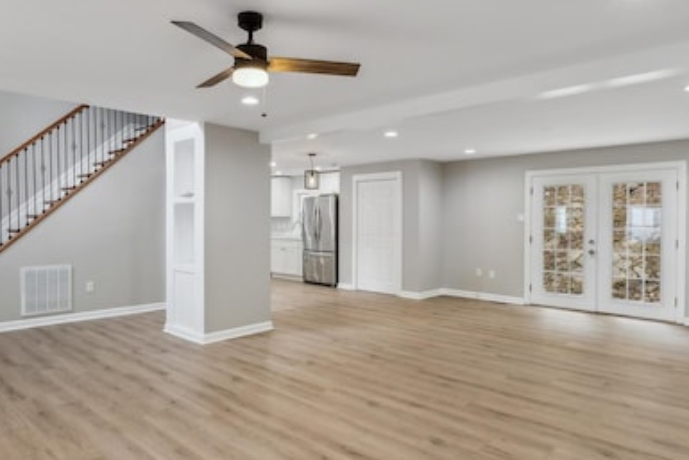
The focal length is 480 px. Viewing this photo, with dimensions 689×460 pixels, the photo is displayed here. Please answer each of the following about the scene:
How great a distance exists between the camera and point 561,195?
7552 millimetres

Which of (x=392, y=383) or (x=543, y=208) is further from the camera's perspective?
(x=543, y=208)

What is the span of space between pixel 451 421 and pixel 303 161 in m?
6.13

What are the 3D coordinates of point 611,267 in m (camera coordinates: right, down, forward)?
(3.71, 0.52, 7.14)

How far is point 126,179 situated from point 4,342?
2.50 m

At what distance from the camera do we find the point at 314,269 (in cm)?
975

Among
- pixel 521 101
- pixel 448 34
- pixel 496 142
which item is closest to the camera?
pixel 448 34

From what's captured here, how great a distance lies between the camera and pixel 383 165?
8680 mm

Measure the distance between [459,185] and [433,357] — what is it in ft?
14.4

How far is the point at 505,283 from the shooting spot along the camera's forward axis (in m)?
8.09

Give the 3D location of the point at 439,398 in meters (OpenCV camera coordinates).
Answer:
(0.70, 1.26, 3.74)

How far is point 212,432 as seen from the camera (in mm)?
3004

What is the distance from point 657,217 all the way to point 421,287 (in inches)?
135

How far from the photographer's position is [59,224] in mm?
5826

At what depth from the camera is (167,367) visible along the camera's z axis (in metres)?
4.24

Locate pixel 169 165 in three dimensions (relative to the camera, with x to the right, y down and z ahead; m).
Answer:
(-2.08, -0.76, 5.50)

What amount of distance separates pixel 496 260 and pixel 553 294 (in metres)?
0.98

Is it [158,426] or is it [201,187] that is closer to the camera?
[158,426]

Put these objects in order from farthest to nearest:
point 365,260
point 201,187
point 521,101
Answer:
point 365,260 > point 201,187 > point 521,101

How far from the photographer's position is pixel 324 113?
4.77 m

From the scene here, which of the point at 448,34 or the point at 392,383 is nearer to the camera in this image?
the point at 448,34

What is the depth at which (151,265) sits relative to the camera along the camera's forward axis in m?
6.70

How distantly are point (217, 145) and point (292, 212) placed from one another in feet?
19.2
